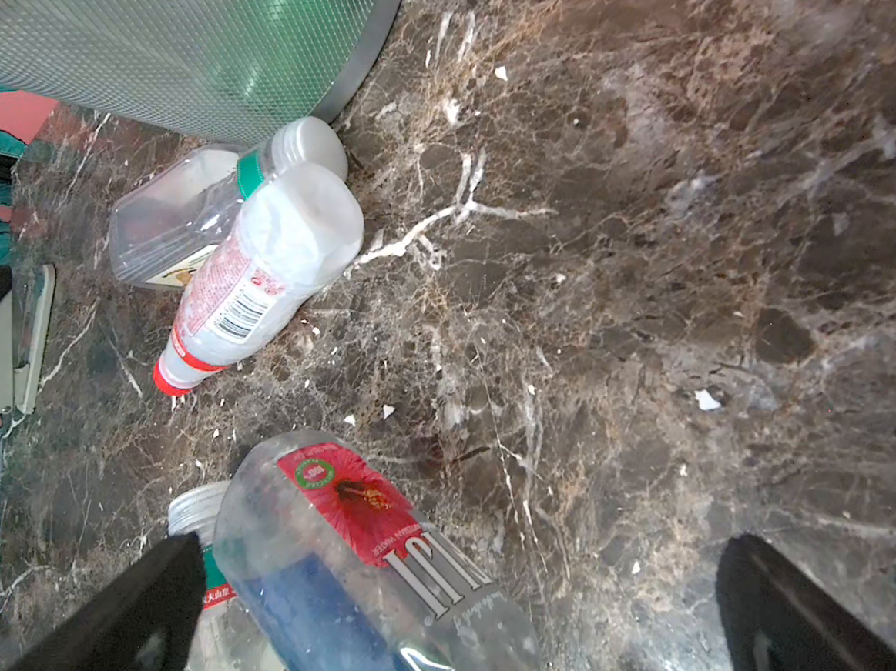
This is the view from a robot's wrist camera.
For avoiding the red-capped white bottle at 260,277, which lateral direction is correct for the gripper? Right
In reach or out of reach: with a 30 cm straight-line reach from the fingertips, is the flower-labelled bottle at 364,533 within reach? Yes
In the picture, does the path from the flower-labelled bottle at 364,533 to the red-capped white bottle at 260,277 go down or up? Up
